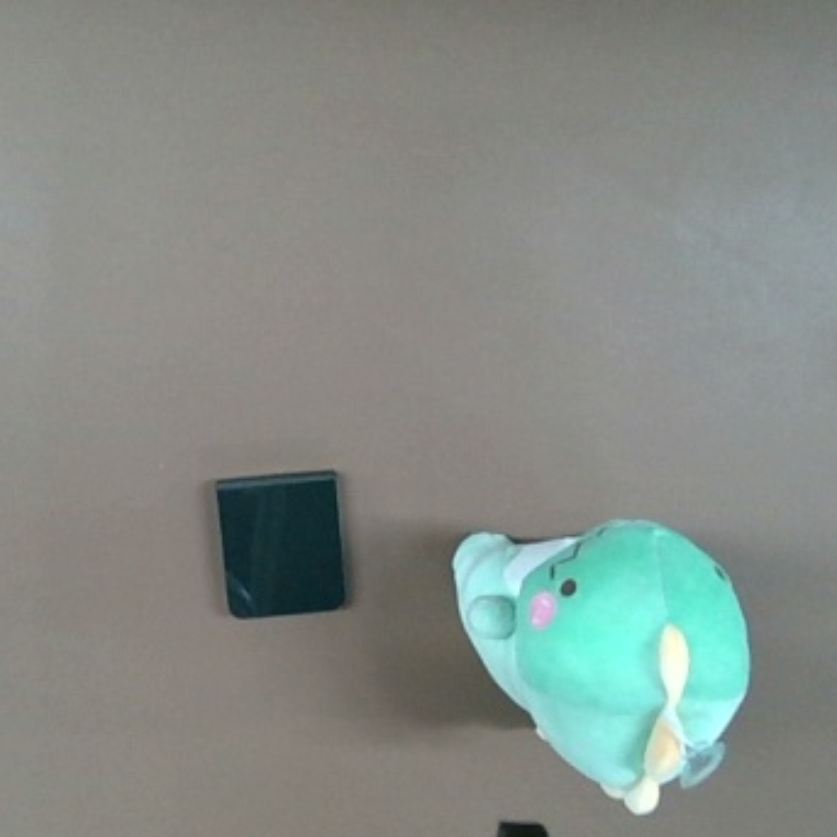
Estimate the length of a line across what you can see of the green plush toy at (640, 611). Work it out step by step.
True size ~ 11.2 cm
Edges: (522, 709), (709, 556)
Apparent size = sqrt((709 - 522)**2 + (709 - 556)**2) = 242 px
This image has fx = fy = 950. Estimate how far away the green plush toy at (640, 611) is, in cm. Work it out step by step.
Distance from the camera = focal length * true size / apparent size = 950 * 11.2 / 242 = 44.0 cm
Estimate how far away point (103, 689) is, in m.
0.59
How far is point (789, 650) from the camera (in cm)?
59.5
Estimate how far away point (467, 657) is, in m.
0.59
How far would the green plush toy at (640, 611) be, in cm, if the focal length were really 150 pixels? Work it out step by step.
Distance from the camera = focal length * true size / apparent size = 150 * 11.2 / 242 = 6.9 cm
